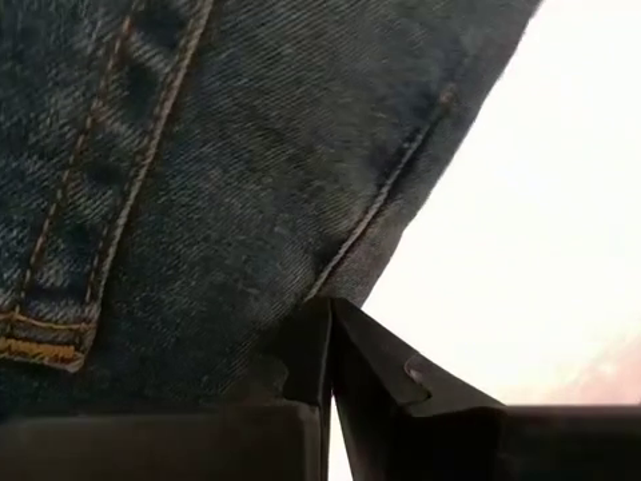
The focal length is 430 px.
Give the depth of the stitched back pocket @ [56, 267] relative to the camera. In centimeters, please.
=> 8.6 cm
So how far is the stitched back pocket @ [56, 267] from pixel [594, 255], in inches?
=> 8.9 in
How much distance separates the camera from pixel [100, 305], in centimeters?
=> 9.1 cm
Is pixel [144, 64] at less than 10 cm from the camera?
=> Yes
